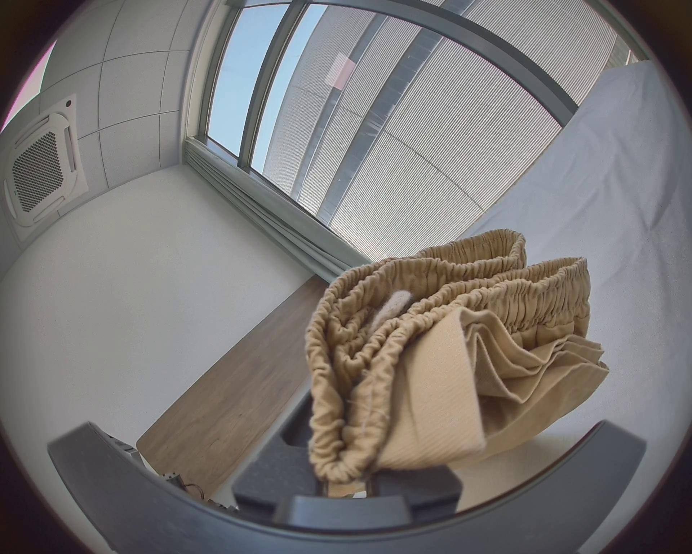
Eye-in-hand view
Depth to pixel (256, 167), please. Maybe 1.36 m.
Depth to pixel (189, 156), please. Maybe 1.38 m.
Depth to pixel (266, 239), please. Maybe 1.38 m.
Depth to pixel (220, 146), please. Maybe 1.44 m.
